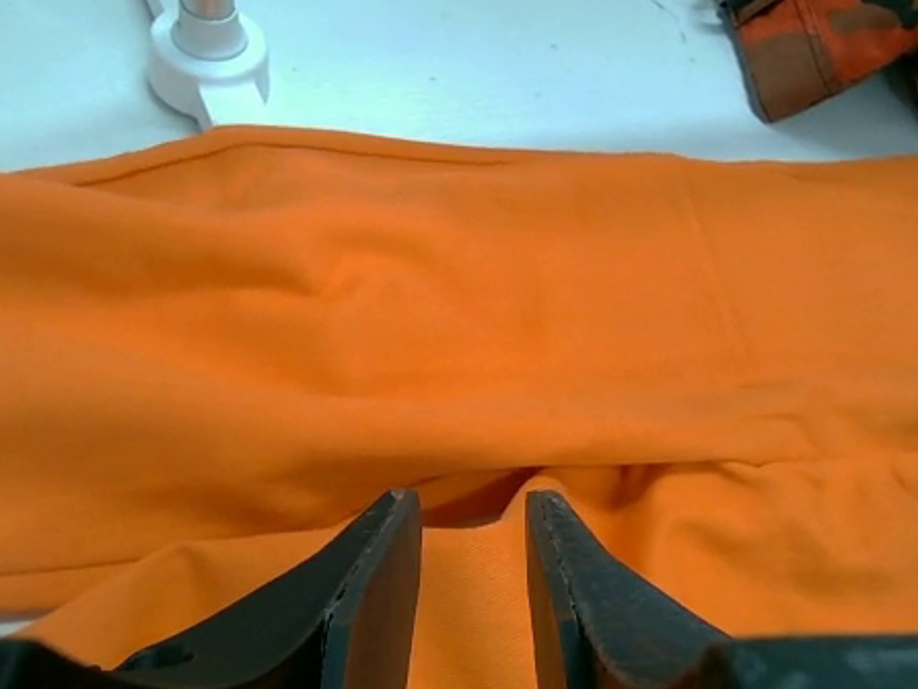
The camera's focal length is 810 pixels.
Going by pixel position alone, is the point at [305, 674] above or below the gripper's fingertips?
below
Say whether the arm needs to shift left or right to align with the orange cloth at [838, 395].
right
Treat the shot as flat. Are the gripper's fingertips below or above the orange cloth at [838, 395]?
below
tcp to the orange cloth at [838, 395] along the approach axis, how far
5.8 in
